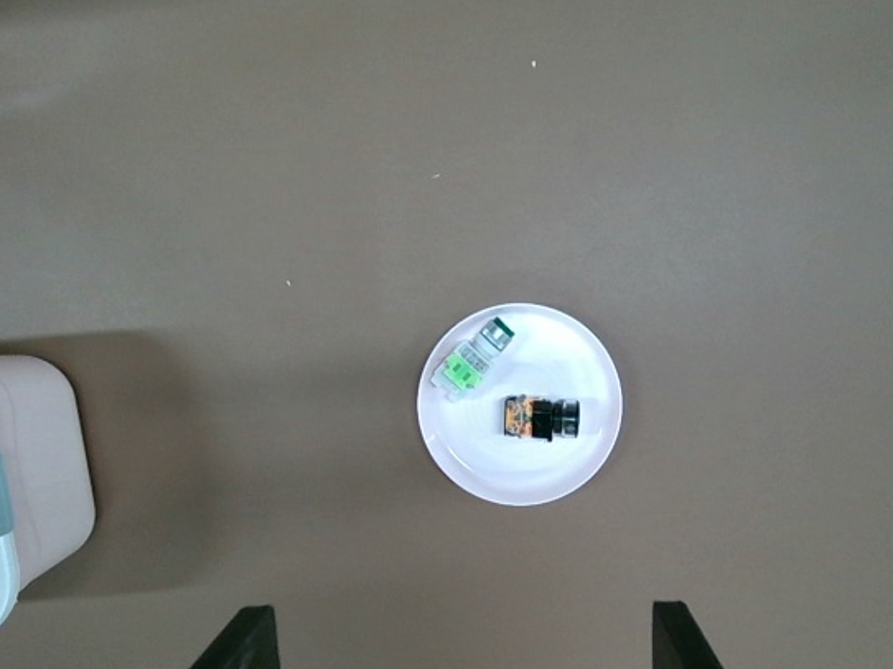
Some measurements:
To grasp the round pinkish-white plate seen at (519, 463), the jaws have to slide right.
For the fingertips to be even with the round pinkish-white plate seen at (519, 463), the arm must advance 43 centimeters.
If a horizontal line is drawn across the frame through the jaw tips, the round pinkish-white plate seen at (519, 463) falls above it.
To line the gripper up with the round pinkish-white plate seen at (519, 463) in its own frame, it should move 3 centimeters right and 7 centimeters down.
